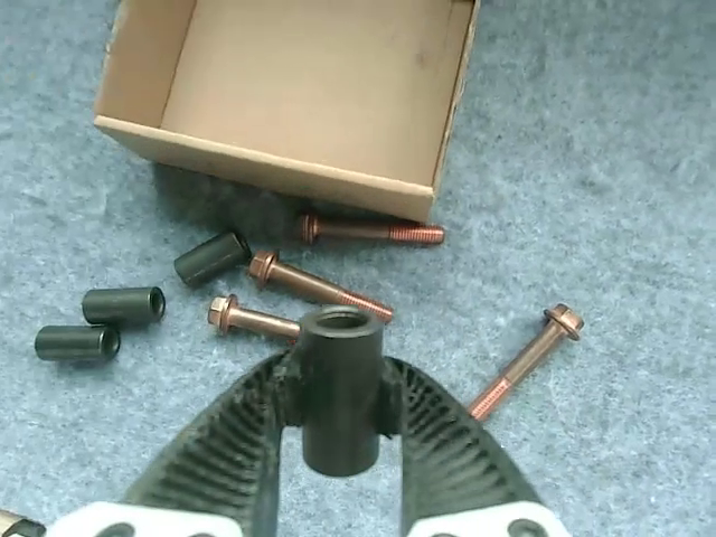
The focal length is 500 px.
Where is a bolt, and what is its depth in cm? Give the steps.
Location: (563, 324)
Edge pixels: (472, 401), (574, 313)
Apparent span = √((574 - 472)² + (401 - 313)²) = 135 px
True span ≈ 6.5 cm
Depth = focal length × true span / apparent span = 500 × 6.5 / 135 = 24.1 cm
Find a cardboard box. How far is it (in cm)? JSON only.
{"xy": [321, 100], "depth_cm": 26.8}
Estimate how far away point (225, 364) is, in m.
0.258
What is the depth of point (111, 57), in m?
0.220
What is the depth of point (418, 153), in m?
0.263
